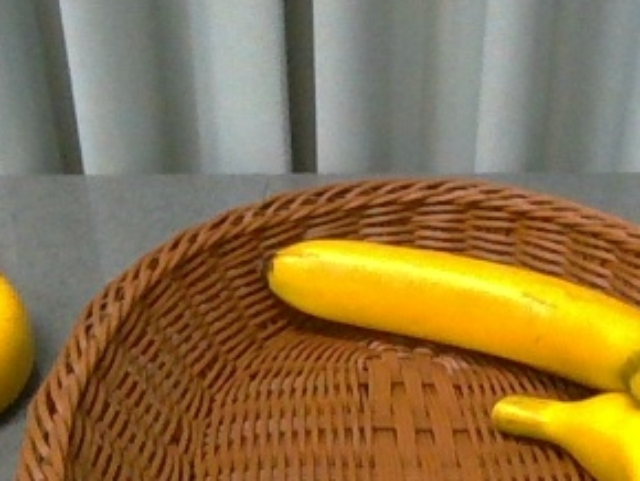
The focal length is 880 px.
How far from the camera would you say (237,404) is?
0.363m

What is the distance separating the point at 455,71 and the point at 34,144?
31.4 cm

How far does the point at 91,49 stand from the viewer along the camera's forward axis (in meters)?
0.619

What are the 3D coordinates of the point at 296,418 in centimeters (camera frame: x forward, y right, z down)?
(35.6, -1.0, 7.3)

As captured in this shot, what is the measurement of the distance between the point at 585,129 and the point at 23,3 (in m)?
0.417

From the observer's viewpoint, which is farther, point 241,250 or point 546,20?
point 546,20

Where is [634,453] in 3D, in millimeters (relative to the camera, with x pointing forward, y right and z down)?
(281, 103, 70)

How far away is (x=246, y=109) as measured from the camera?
640mm

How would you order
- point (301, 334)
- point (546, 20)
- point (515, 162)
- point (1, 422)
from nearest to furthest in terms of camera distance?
point (1, 422) < point (301, 334) < point (546, 20) < point (515, 162)

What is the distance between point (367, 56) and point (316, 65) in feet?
0.117

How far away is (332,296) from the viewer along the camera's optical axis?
0.393 metres

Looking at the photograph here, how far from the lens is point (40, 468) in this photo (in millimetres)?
249

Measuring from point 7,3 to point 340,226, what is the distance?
0.337 meters

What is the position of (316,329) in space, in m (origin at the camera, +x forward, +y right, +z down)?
(0.413, -0.002, 0.042)

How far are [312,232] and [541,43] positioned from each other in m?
0.289

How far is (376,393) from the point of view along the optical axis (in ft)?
1.214

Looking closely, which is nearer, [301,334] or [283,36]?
[301,334]

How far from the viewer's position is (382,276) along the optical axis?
1.272 ft

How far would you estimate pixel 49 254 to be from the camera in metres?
0.533

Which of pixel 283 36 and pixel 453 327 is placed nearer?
pixel 453 327

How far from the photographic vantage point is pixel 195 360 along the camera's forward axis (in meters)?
0.369

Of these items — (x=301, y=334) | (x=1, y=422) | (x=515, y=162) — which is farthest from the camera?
(x=515, y=162)

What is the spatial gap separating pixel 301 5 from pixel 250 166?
0.120 m
